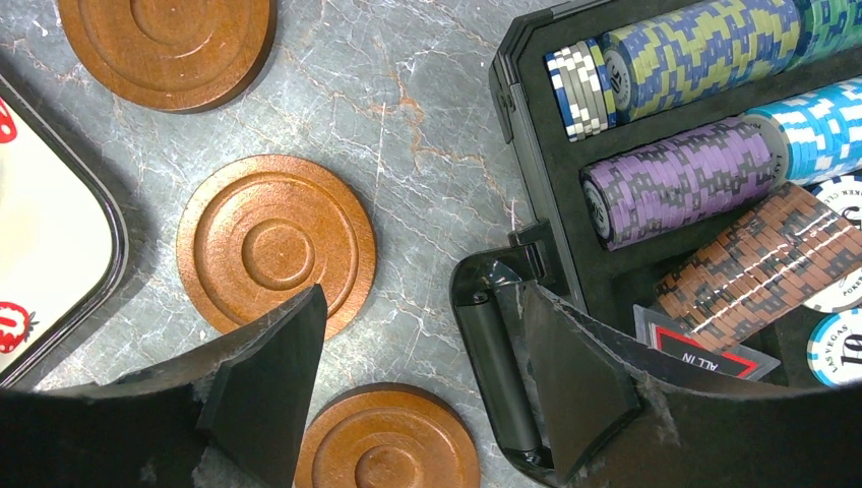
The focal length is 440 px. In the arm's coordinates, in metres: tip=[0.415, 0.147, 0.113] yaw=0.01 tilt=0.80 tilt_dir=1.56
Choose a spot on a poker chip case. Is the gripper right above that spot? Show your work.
Poker chip case: pixel (569, 203)
Spot straight below the gripper: (422, 258)
Error right in the image: about 0.066 m
Error up in the image: about 0.031 m
Image right, in the arm's axes = (cos(yaw), sin(yaw)) = (cos(0.01), sin(0.01)) = (1.000, 0.010)
Image up, in the arm's axes = (-sin(yaw), cos(yaw)) = (-0.010, 1.000)
Move = error right * image right + error up * image up = 0.066 * (1.000, 0.010) + 0.031 * (-0.010, 1.000) = (0.066, 0.032) m
New position = tip + move = (0.415, 0.147) + (0.066, 0.032) = (0.481, 0.179) m
Length of the move = sqrt(0.066^2 + 0.032^2) = 0.073 m
Lined up (within 0.02 m)? 0.073 >= 0.02, so no
